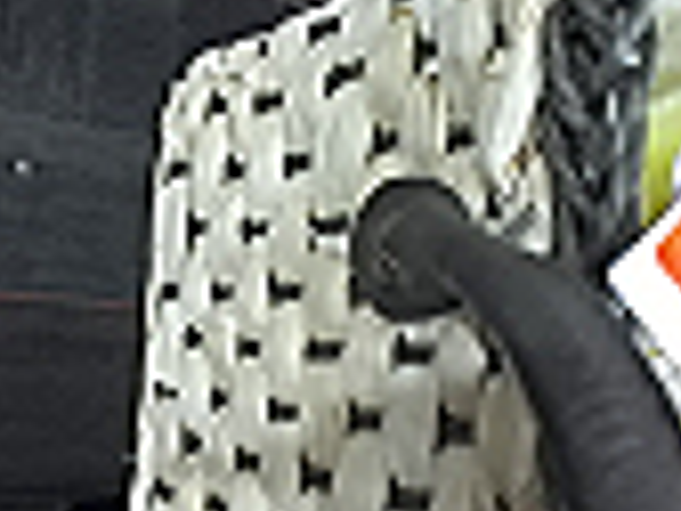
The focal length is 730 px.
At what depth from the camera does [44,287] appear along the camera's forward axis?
31.14 inches

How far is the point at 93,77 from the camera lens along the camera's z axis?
0.836 meters

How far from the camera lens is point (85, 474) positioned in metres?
0.798

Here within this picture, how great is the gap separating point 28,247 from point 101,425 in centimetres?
20.3

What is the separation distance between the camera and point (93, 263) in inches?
32.32

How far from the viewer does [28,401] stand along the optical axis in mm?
772

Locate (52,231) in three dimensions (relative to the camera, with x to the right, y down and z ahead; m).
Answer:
(-0.299, -0.026, 0.800)

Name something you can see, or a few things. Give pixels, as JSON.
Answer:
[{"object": "basket", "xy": [344, 360]}]

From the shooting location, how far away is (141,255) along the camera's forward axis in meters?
0.848

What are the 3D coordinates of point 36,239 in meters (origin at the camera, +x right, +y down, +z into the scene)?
(-0.312, -0.017, 0.791)

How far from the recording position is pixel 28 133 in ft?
2.603

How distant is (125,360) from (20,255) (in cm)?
15.5

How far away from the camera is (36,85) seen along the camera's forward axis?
80.3 cm

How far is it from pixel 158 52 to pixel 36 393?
0.404 meters

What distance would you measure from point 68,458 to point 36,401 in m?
0.069
